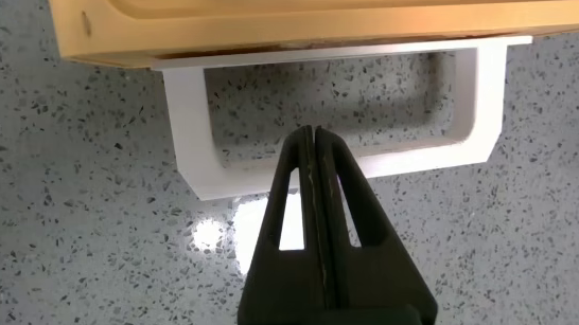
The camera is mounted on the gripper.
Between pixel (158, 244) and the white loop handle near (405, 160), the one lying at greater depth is pixel (158, 244).
